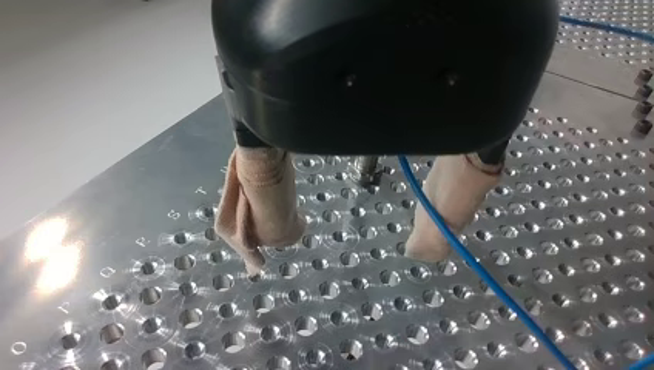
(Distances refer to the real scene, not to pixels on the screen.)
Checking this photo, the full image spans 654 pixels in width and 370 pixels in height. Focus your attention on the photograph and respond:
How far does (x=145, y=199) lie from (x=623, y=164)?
0.280m

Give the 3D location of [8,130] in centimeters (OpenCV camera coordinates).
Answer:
(-17.7, -3.8, 25.7)

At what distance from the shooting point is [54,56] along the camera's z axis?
318mm

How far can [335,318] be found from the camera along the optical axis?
7.57 inches

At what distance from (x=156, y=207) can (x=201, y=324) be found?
0.070m

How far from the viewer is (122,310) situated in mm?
184

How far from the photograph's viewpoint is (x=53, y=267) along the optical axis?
0.640 ft

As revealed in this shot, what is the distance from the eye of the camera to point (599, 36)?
1.453 ft

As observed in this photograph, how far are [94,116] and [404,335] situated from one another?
0.705 ft

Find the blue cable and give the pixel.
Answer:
[472,262]

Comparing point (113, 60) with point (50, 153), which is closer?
point (50, 153)

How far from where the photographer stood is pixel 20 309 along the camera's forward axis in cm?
18.0

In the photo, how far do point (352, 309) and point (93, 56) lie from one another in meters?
0.258

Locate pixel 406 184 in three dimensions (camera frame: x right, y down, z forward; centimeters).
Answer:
(4.1, -0.9, 25.8)

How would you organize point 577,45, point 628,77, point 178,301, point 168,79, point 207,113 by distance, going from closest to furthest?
point 178,301, point 207,113, point 168,79, point 628,77, point 577,45

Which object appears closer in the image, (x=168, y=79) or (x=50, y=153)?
(x=50, y=153)

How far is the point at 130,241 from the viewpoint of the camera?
0.687 ft

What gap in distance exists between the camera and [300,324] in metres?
0.188
